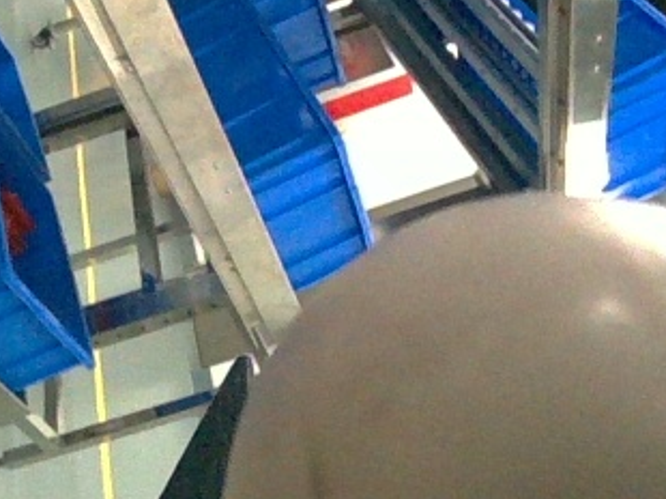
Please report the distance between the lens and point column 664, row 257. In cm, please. 8.4 centimetres
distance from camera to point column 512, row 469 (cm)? 7.6 centimetres
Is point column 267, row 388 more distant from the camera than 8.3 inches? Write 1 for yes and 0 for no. 0
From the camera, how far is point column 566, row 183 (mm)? 1394 millimetres
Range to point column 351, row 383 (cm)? 8.4 centimetres
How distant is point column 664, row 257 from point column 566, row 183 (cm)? 135.5 centimetres
